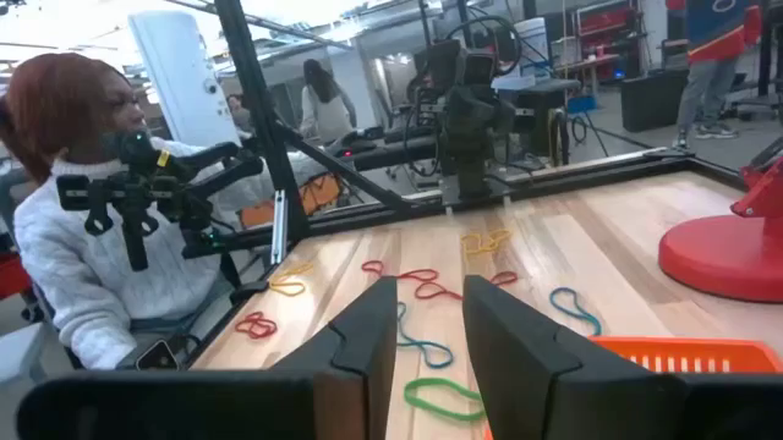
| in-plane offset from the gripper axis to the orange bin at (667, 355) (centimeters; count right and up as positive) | (+16.5, -11.3) |
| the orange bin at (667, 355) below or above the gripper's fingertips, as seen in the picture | below |
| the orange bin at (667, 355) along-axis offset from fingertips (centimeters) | 11.3 |
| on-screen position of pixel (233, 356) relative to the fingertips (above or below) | below |
